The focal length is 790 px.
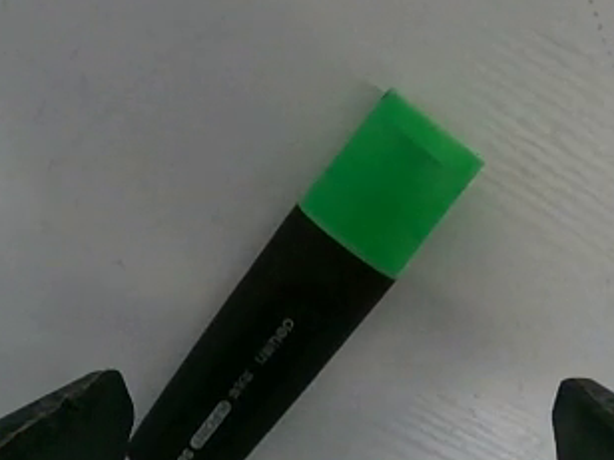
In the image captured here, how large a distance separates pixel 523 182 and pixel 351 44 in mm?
49

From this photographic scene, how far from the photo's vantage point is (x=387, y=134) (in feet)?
0.542

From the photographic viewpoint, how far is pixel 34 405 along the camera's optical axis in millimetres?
126

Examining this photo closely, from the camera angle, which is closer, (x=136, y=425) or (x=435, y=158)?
(x=435, y=158)

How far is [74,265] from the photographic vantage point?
18.8 cm

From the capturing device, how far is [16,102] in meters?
0.184

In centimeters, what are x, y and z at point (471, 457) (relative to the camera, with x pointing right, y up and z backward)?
(4.1, -5.6, -18.7)

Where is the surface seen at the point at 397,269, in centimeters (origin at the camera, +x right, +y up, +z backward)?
(2.0, -0.9, -17.1)

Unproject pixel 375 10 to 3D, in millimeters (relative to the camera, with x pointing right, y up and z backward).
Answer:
(15, 48, -176)

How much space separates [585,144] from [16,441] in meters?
0.133

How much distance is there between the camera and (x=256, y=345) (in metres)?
0.173

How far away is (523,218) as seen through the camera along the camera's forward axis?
179mm

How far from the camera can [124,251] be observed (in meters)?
0.187

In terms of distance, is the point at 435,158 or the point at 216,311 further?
the point at 216,311

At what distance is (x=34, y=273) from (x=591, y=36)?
13.8cm

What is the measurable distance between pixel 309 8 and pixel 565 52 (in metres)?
0.057

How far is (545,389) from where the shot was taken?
184 mm

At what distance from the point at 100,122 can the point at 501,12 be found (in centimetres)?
9.3

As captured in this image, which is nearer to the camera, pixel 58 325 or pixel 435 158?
pixel 435 158

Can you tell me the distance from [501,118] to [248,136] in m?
0.057

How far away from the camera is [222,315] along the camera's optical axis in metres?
0.177
